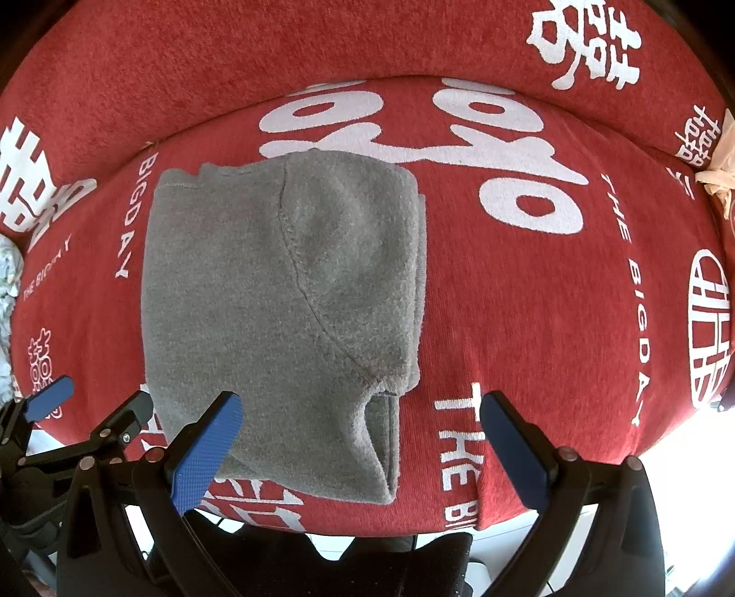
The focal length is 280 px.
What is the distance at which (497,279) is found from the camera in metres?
0.227

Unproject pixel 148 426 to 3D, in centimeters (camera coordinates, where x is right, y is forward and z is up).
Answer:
(-25.9, 24.5, -13.9)

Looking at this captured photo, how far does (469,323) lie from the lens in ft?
0.736

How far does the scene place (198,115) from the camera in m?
0.262

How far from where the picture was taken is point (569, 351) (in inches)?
8.46

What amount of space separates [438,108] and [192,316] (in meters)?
0.335

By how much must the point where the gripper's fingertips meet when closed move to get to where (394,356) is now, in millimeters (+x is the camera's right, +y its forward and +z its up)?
(20, 56, 7)

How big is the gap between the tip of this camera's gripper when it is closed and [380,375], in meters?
0.047

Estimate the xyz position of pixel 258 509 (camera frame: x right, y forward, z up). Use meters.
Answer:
(-0.117, 0.244, -0.224)

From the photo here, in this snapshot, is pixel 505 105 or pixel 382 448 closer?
pixel 382 448

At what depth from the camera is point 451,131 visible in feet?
0.828

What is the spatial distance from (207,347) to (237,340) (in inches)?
1.05

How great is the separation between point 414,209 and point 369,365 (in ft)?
0.383

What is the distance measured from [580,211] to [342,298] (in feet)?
0.924

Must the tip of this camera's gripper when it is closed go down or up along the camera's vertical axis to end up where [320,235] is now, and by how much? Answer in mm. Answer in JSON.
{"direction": "up", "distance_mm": 90}

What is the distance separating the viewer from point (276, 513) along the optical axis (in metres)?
0.243

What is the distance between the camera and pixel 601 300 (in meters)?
0.218

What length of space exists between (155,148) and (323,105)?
0.282 m

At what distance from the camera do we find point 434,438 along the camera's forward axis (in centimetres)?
21.8

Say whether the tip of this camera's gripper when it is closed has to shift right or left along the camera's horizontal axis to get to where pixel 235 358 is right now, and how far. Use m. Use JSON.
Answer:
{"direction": "left", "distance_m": 0.094}

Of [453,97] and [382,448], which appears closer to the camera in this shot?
[382,448]

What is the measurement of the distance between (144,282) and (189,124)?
25.6 cm

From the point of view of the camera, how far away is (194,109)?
0.248 meters

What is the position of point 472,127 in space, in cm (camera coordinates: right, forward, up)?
(12.4, 25.2, 20.8)
